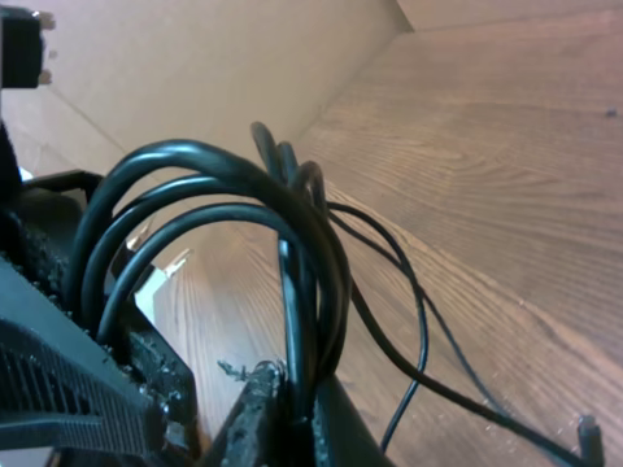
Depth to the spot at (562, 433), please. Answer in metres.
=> About 0.283 m from the camera.
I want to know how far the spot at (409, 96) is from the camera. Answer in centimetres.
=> I'd say 73.4 cm.
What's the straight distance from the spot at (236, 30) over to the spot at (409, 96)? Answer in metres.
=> 0.378 m or so.
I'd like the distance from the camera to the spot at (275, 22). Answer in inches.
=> Depth: 33.9 in.
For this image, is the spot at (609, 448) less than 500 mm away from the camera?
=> yes
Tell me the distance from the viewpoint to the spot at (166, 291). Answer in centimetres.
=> Maybe 91.3 cm.
